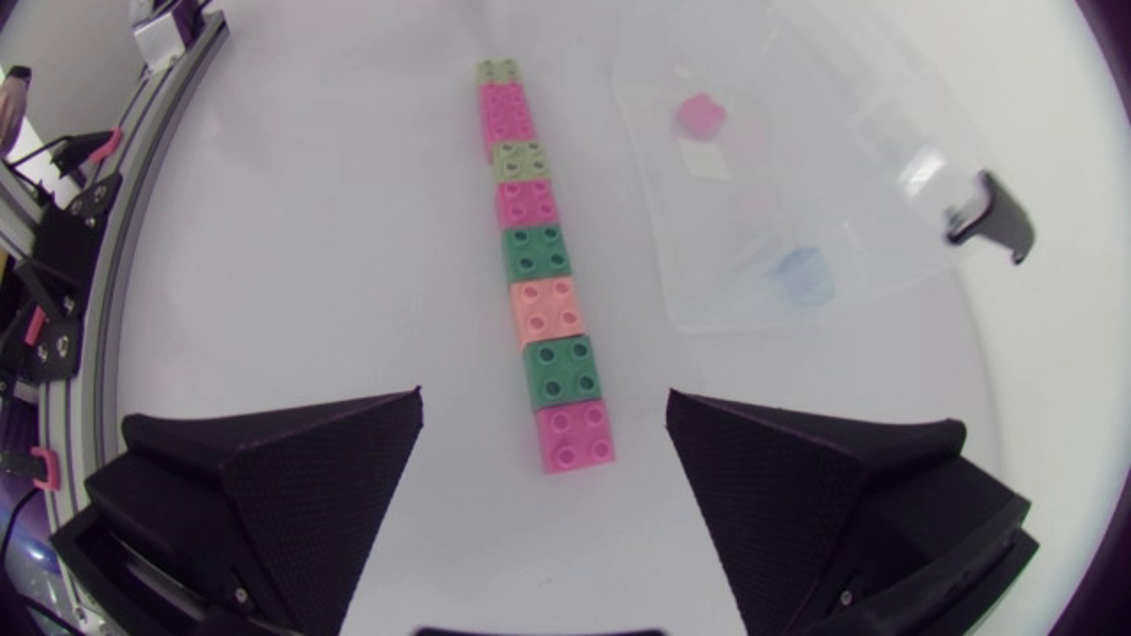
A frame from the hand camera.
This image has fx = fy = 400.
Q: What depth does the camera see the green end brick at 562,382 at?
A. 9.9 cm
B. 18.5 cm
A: B
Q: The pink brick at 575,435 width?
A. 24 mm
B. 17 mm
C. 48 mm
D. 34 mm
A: D
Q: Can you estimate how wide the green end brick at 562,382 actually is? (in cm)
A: 3.2 cm
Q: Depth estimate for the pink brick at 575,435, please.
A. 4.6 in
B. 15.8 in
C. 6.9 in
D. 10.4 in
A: C
